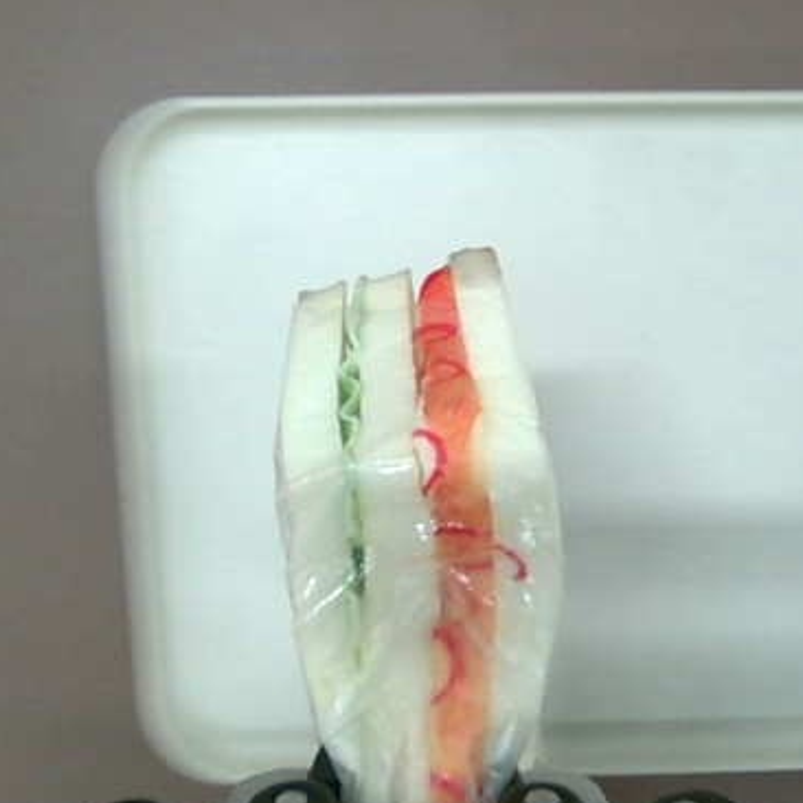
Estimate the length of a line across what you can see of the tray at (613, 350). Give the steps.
Physical size ≈ 27.1 cm
Edges: (609, 95), (622, 773)
Size in pixels = √((622 - 609)² + (773 - 95)²) = 678 px
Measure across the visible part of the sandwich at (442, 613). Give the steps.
Physical size ≈ 4.2 cm
Edges: (297, 635), (560, 596)
Size in pixels = √((560 - 297)² + (635 - 596)²) = 266 px
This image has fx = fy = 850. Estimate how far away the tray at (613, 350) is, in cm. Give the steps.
Distance from the camera = focal length × physical size / size in pixels = 850 × 27.1 / 678 = 34.0 cm
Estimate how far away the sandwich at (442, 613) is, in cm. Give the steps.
Distance from the camera = focal length × physical size / size in pixels = 850 × 4.2 / 266 = 13.4 cm
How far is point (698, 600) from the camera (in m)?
0.35
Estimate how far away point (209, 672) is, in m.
0.35
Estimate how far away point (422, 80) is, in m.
0.32
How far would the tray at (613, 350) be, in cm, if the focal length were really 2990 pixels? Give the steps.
Distance from the camera = focal length × physical size / size in pixels = 2990 × 27.1 / 678 = 119.5 cm
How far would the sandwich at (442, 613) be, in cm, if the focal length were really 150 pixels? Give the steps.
Distance from the camera = focal length × physical size / size in pixels = 150 × 4.2 / 266 = 2.4 cm
